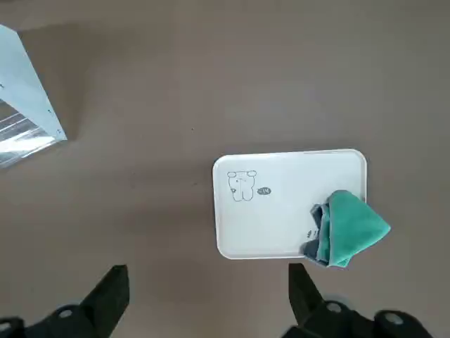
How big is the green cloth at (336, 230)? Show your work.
True span ≈ 16.3 cm
Edges: (304, 256), (368, 206)
Span in the image = sqrt((368 - 304)^2 + (256 - 206)^2) = 81 px
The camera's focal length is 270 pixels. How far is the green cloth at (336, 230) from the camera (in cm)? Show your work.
Depth = focal length * true span / span in the image = 270 * 16.3 / 81 = 54.3 cm
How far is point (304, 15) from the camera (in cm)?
51.9
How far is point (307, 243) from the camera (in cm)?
57.1
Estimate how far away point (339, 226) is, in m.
0.521
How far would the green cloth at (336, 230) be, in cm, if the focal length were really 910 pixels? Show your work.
Depth = focal length * true span / span in the image = 910 * 16.3 / 81 = 183.1 cm
